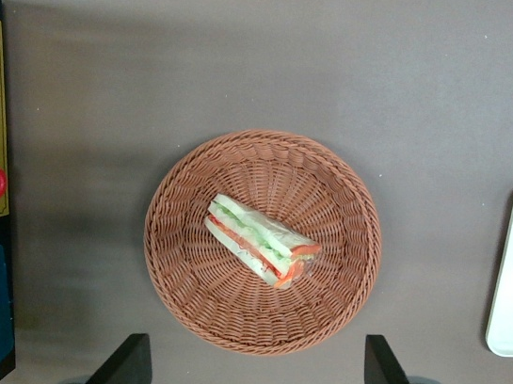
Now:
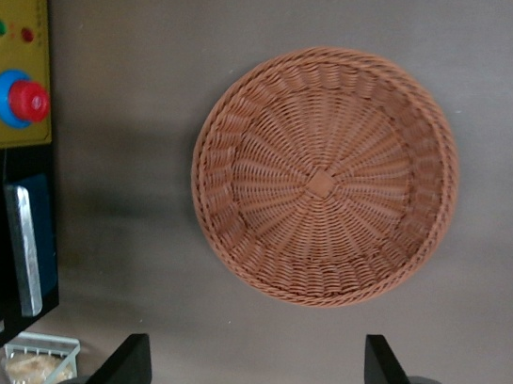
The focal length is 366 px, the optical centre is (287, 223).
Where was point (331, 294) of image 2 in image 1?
[279, 342]
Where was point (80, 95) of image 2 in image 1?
[37, 169]
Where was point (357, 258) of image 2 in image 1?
[302, 307]
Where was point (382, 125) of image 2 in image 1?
[315, 190]
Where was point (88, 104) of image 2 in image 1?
[45, 176]
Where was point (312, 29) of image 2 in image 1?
[248, 110]
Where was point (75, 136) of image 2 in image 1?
[33, 205]
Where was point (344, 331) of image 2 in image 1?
[297, 374]
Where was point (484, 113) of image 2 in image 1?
[402, 176]
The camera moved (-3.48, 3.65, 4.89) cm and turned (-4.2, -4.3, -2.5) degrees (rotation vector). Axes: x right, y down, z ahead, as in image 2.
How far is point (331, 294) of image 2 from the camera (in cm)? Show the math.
In image 1: (279, 342)
Lens distortion: small
Corrected for the turn = (279, 342) rotated by (4.2, 4.3, 2.5) degrees = (302, 313)
Shift in x = 302 − 331 = -29 px
Pixels from centre = 302 − 287 = 15 px
Depth = (focal length × move right − pixels from centre × move ahead) ÷ shift = (366 × (-3.48) − 15 × 4.89) ÷ (-29) = (-1273.68 − 73.35) ÷ (-29) = -1347.03 ÷ (-29) = 46.4 cm
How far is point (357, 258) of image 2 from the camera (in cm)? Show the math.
In image 1: (302, 307)
Lens distortion: small
Corrected for the turn = (302, 307) rotated by (4.2, 4.3, 2.5) degrees = (326, 281)
Shift in x = 326 − 357 = -31 px
Pixels from centre = 326 − 287 = 39 px
Depth = (focal length × move right − pixels from centre × move ahead) ÷ shift = (366 × (-3.48) − 39 × 4.89) ÷ (-31) = (-1273.68 − 190.71) ÷ (-31) = -1464.39 ÷ (-31) = 47.2 cm
